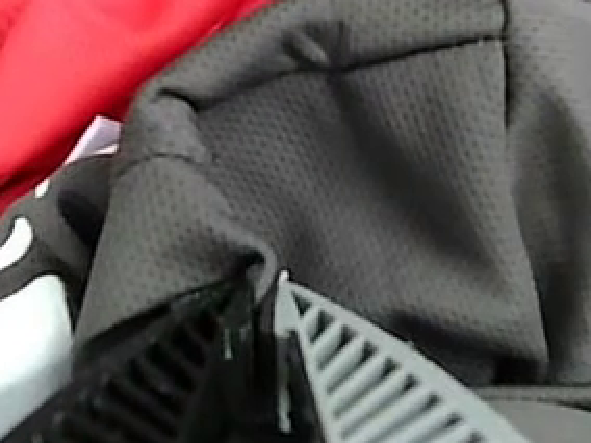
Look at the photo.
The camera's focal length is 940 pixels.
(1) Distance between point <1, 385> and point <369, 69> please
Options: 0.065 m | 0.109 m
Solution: 0.065 m
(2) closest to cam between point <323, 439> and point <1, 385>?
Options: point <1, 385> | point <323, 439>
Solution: point <323, 439>
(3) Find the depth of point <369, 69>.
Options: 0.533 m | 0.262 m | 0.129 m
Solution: 0.129 m
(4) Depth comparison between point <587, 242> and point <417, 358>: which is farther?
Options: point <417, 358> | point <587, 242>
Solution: point <587, 242>
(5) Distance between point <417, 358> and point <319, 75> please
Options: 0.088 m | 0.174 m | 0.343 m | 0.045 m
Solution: 0.045 m
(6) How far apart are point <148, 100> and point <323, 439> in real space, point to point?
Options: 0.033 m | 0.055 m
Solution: 0.055 m
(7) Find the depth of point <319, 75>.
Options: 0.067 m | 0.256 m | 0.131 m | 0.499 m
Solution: 0.131 m
